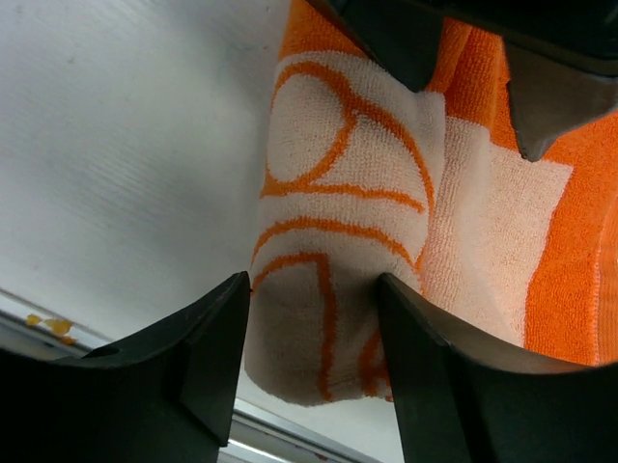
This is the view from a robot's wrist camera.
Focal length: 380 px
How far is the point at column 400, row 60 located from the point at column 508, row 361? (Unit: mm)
111
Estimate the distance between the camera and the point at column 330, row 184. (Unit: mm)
136
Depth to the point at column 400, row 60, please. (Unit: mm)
135
